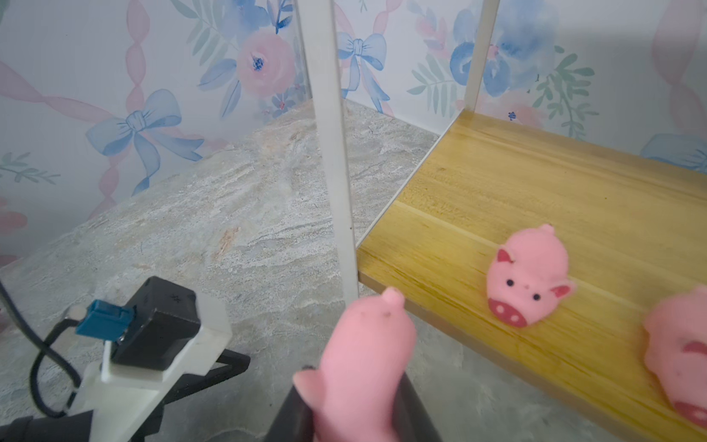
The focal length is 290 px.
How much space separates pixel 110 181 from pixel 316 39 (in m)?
0.56

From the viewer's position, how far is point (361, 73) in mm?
626

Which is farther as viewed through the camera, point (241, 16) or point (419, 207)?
point (241, 16)

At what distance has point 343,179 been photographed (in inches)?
4.60

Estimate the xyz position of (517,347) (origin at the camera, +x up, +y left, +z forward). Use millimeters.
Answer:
(-55, -76, 133)

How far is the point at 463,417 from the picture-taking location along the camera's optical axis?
0.25 m

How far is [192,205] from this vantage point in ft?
1.46

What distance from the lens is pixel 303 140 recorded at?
54.9 centimetres

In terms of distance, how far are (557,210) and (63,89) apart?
1.935 feet

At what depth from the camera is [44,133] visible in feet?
1.29

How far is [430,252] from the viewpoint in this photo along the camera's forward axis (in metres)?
0.17

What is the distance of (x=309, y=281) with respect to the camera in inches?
13.75

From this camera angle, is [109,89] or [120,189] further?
[120,189]

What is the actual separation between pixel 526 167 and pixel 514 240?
0.332 ft

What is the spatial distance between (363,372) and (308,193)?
1.278ft

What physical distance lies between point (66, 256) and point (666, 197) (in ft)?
2.08

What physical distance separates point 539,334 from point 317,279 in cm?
25.3

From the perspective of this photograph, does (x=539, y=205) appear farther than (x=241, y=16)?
No

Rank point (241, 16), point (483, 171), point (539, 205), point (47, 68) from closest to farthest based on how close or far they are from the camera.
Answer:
point (539, 205) → point (483, 171) → point (47, 68) → point (241, 16)

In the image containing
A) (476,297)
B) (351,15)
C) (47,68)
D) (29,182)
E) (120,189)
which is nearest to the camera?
(476,297)

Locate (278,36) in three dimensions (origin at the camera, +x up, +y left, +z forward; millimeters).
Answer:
(365, 159, 603)

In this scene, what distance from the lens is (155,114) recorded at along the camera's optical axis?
1.605 ft

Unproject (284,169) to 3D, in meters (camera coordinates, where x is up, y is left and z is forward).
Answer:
(0.083, 0.120, 0.493)
